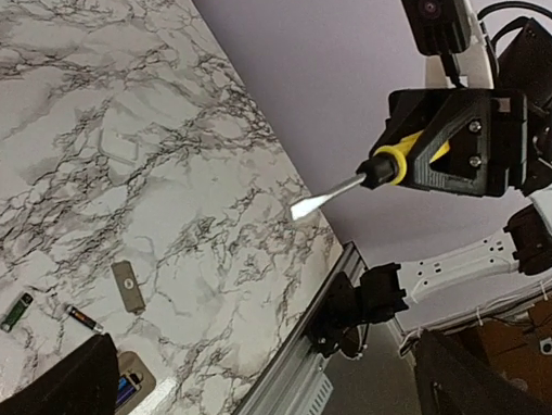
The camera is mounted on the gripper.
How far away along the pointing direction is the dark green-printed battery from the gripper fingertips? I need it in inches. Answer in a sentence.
Projected onto the approach axis, the distance from the fingertips to the dark green-printed battery comes to 5.3 inches.
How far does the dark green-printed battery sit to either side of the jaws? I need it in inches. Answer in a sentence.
Centering the tool tip on the dark green-printed battery calls for a sideways translation of 8.6 inches left.
